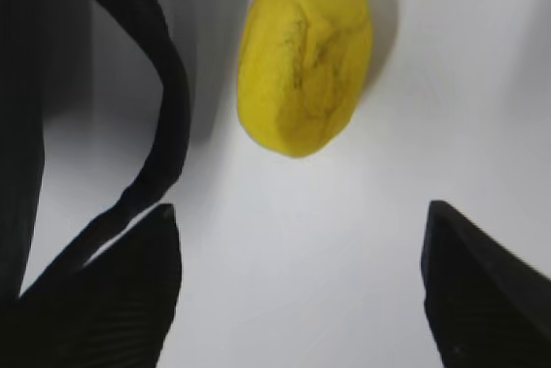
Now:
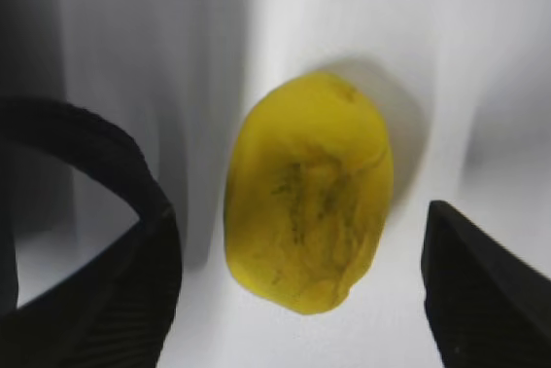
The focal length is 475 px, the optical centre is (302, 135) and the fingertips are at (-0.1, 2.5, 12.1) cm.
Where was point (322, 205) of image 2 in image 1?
[317, 56]
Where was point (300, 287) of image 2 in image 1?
[296, 124]
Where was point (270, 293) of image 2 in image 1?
[271, 133]
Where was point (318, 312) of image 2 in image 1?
[308, 154]
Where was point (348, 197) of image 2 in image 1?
[337, 51]
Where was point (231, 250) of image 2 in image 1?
[242, 97]
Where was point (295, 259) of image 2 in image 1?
[294, 100]
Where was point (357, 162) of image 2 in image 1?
[345, 24]
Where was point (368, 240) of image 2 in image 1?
[350, 93]
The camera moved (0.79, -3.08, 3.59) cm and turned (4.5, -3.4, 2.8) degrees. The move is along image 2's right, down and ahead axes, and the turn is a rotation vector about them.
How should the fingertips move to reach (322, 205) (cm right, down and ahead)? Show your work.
Match in image 1: (317, 56)
Lens distortion: small
Without the rotation = (317, 56) rotated by (-4.5, 3.4, -2.8) degrees = (342, 92)
Shift in y = 92 - 205 = -113 px
Pixels from centre = 92 - 135 = -43 px
Depth = (focal length × move down - pixels from centre × move ahead) / shift = (475 × (-3.08) - (-43) × 3.59) / (-113) = (-1463 - (-154.37)) / (-113) = -1308.63 / (-113) = 11.6 cm
Right of the camera = (x - centre x) × depth / focal length = (322 - 302) × 11.6 / 475 = 0.5 cm
Down from the camera = (y - centre y) × depth / focal length = (205 - 135) × 11.6 / 475 = 1.7 cm
Offset = (right, down, depth) - fingertips = (0.5, 1.7, 11.6) - (-0.1, 2.5, 12.1) = (0.6, -0.8, -0.5) cm
Between the fingers? yes
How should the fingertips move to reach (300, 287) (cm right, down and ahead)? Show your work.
Match in image 1: (296, 124)
Lens distortion: small
Without the rotation = (296, 124) rotated by (-4.5, 3.4, -2.8) degrees = (325, 161)
Shift in y = 161 - 287 = -126 px
Pixels from centre = 161 - 135 = 26 px
Depth = (focal length × move down - pixels from centre × move ahead) / shift = (475 × (-3.08) - 26 × 3.59) / (-126) = (-1463 - 93.34) / (-126) = -1556.34 / (-126) = 12.4 cm
Right of the camera = (x - centre x) × depth / focal length = (300 - 302) × 12.4 / 475 = -0.1 cm
Down from the camera = (y - centre y) × depth / focal length = (287 - 135) × 12.4 / 475 = 4.0 cm
Offset = (right, down, depth) - fingertips = (-0.1, 4.0, 12.4) - (-0.1, 2.5, 12.1) = (0.0, 1.5, 0.3) cm
Between the fingers? maybe
